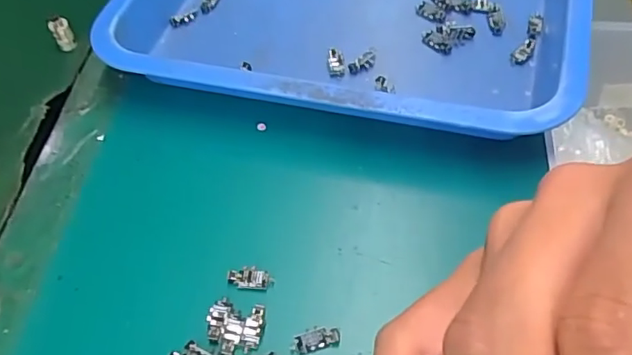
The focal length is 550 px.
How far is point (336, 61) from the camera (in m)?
0.403
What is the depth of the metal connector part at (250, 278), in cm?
32.1
